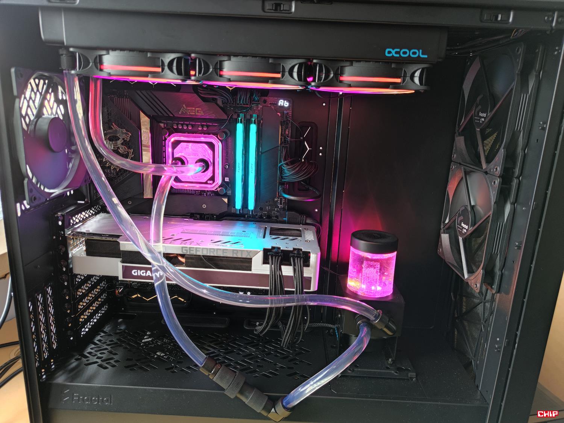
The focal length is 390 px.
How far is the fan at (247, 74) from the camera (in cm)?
44.9
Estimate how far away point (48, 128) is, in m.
0.457
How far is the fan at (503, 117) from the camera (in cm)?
49.2
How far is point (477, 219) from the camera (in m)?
0.509
